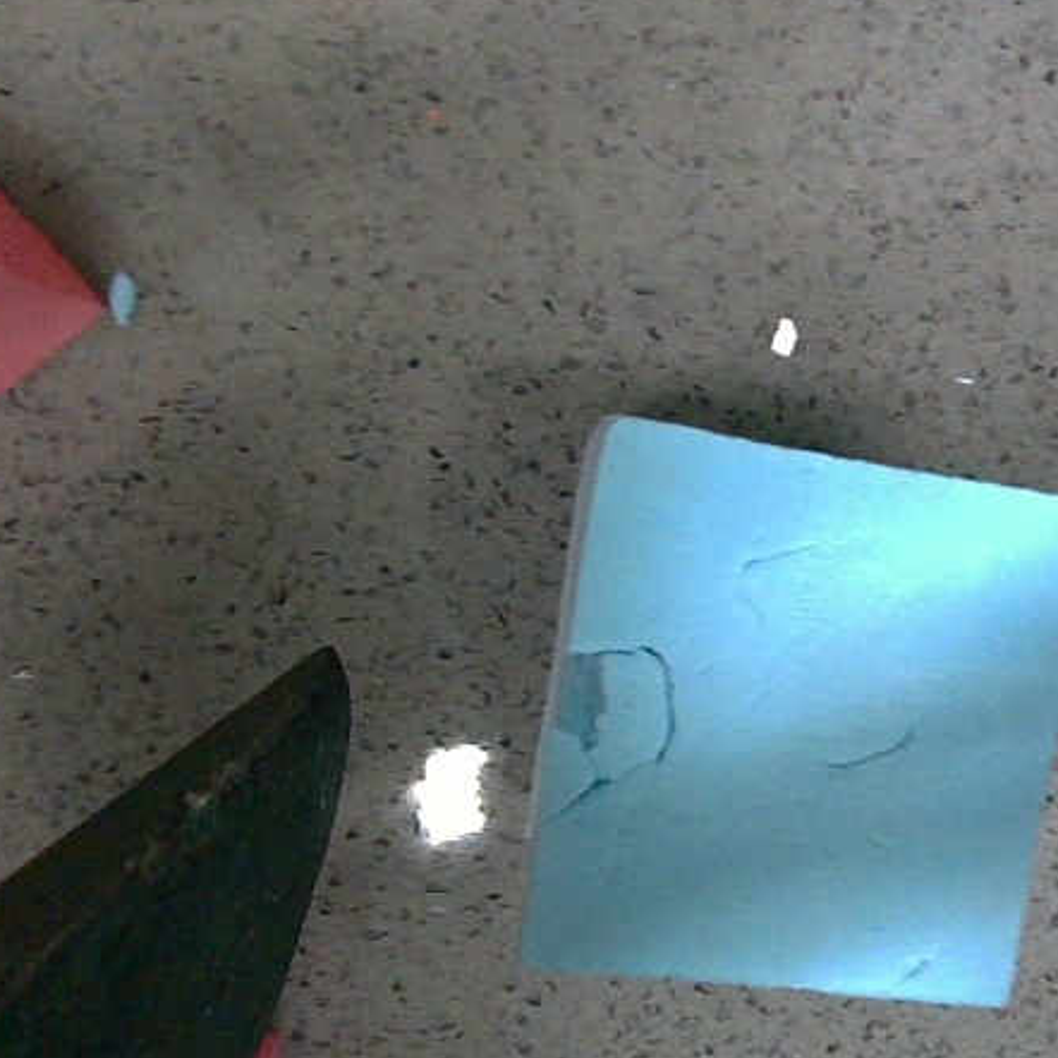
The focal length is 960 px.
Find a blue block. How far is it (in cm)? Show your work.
Location: (812, 676)
Edges: (756, 982), (847, 463)
Span in pixels = sqrt((847 - 756)**2 + (982 - 463)**2) = 527 px
True span ~ 5.8 cm
Depth = focal length * true span / span in pixels = 960 * 5.8 / 527 = 10.6 cm
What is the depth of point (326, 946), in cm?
15.7
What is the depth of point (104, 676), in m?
0.153
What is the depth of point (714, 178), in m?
0.163
